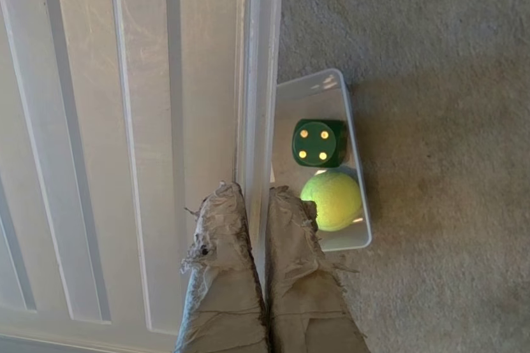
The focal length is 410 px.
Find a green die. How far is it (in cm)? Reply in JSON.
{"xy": [319, 142], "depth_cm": 43.8}
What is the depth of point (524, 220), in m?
0.413
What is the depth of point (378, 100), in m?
0.453
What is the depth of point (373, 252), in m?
0.484
